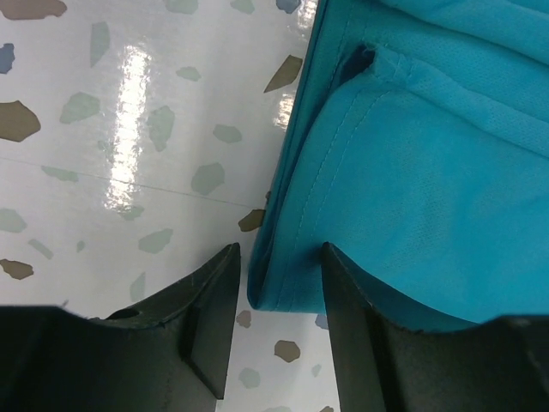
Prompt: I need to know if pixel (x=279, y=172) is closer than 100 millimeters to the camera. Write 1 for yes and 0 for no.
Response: 0

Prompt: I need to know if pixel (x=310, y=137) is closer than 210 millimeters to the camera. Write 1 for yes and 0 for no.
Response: 1

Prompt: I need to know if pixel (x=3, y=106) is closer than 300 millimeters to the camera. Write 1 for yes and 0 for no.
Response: 1

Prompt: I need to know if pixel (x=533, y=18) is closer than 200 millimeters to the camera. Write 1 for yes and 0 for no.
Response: 1

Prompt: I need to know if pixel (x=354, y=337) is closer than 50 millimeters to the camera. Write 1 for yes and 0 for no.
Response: 0

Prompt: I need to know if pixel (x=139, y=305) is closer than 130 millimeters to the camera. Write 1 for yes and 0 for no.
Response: 1

